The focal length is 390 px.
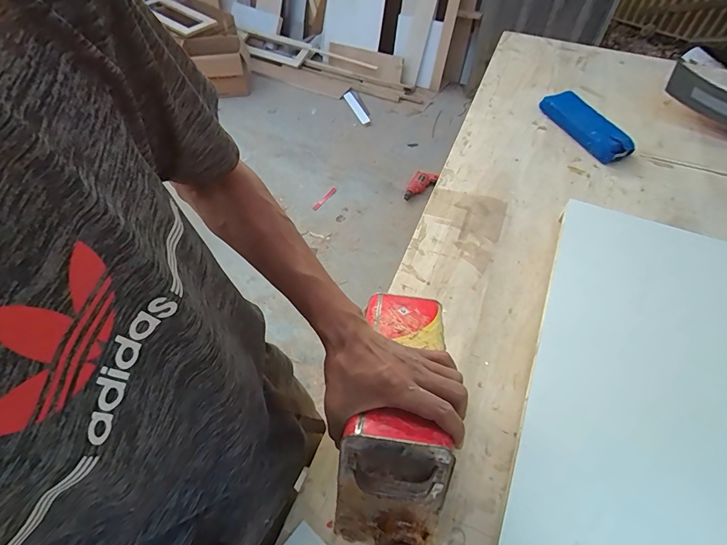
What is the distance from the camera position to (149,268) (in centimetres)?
21.3

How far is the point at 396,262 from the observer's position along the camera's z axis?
1795 mm

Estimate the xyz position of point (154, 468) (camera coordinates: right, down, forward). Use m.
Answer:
(-0.138, 0.130, 0.257)

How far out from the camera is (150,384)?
23.9 centimetres

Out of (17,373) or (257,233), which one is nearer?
(17,373)

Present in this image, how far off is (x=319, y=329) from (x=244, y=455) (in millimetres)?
130

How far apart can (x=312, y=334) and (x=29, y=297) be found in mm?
1345

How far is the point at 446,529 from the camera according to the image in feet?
1.71

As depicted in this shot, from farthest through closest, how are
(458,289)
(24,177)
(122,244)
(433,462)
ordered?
(458,289), (433,462), (122,244), (24,177)

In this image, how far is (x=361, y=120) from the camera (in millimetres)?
2396

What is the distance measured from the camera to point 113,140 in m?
0.21

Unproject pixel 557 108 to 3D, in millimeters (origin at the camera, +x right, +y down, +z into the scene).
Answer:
(532, -450, 1064)

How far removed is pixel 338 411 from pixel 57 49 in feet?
1.07

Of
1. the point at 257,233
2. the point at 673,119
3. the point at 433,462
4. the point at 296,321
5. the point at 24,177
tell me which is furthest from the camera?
the point at 296,321

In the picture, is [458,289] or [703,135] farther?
[703,135]

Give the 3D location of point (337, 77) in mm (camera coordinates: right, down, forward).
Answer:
(-172, -1272, 2530)

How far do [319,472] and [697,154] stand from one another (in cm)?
116.1

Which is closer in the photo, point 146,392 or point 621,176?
point 146,392

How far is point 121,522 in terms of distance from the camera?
0.844 ft

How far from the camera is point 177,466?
0.29m

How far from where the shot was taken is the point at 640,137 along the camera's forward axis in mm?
1030

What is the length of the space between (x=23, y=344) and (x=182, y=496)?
0.652 ft

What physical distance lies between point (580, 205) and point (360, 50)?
2152mm
